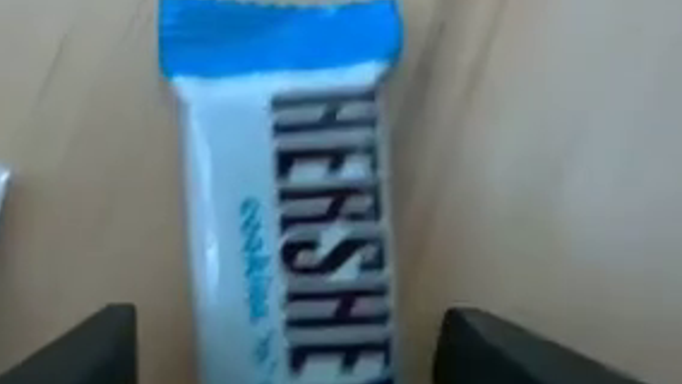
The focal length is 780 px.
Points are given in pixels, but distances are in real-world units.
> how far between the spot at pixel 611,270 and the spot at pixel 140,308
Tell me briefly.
About 6.0 centimetres.
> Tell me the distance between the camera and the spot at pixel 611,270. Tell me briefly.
The camera is 10.1 centimetres from the spot at pixel 611,270.
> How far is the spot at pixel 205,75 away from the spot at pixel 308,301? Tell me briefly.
About 3.0 centimetres, straight-line.
